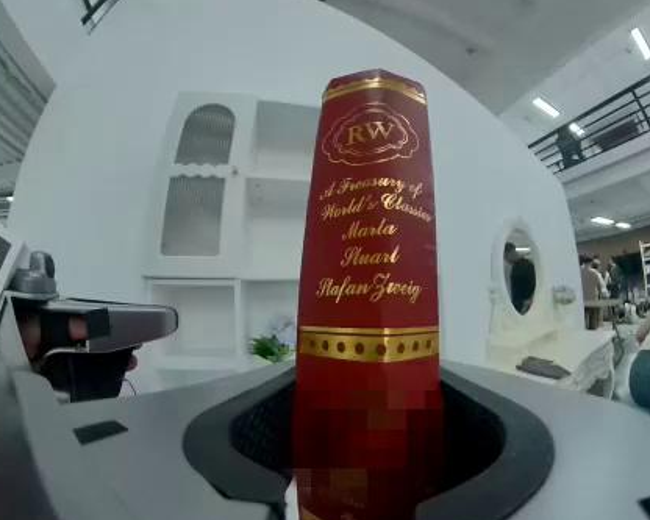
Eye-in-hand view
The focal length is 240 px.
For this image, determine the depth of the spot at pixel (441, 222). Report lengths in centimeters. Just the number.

109.1

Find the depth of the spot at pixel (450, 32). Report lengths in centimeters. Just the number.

229.9

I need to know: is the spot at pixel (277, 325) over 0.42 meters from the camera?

yep

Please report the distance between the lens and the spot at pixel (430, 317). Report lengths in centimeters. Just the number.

7.8

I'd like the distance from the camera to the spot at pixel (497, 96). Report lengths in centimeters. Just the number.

308.6

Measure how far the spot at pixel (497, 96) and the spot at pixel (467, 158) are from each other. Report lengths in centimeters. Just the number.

392.1

